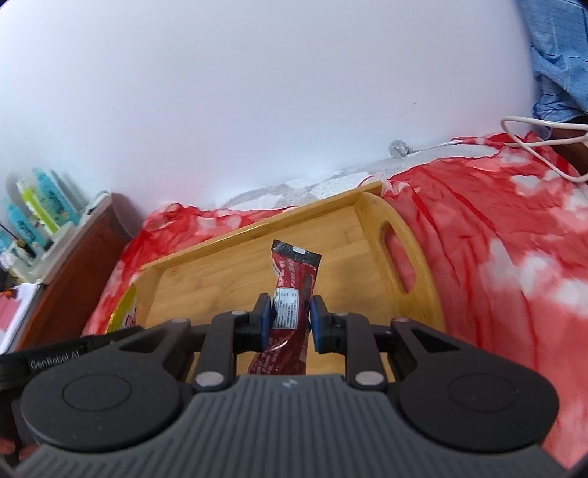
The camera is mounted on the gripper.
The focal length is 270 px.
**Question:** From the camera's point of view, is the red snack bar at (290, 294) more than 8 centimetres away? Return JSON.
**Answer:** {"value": true}

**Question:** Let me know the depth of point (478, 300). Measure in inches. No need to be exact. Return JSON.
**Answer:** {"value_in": 7}

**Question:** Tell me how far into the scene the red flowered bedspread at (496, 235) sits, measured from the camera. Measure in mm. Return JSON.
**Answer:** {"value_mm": 209}

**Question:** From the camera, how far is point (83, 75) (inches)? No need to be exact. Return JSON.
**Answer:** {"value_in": 15}

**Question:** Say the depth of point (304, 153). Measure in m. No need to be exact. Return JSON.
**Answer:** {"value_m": 0.49}

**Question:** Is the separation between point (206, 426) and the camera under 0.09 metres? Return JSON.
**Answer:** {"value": true}

